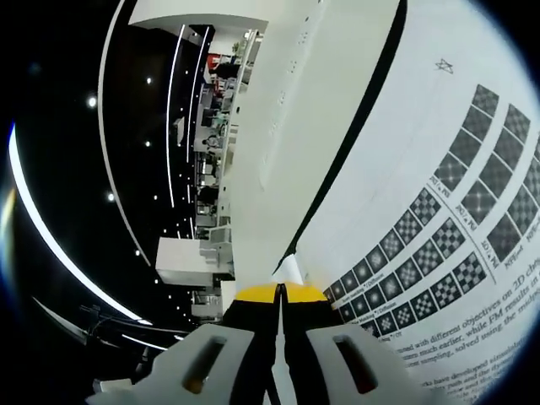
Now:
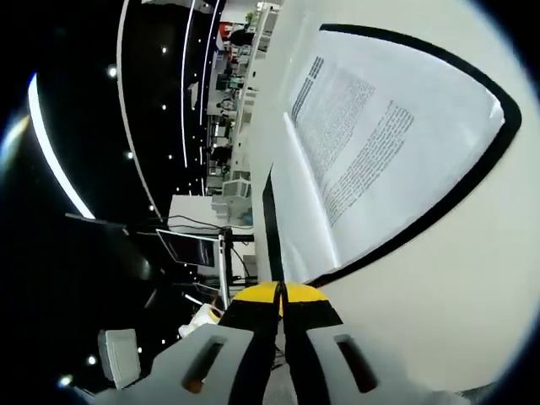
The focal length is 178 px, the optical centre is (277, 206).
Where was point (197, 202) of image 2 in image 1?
[185, 248]
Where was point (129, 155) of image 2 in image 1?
[110, 197]
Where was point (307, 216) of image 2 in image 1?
out of view
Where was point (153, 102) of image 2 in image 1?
[137, 138]
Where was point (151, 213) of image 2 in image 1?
[138, 258]
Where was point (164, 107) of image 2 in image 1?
[147, 144]
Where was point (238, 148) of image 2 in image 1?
[223, 193]
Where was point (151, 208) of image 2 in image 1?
[137, 253]
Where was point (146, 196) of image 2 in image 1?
[131, 240]
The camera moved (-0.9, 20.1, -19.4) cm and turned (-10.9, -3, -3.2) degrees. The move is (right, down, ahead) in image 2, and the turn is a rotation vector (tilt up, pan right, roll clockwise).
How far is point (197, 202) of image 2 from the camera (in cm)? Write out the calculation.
Same point in image 1: (185, 248)
Lens distortion: too large to triangulate
Depth: about 450.9 cm
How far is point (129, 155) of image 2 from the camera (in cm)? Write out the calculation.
Same point in image 1: (110, 197)
Lens distortion: too large to triangulate
Depth: about 211.8 cm
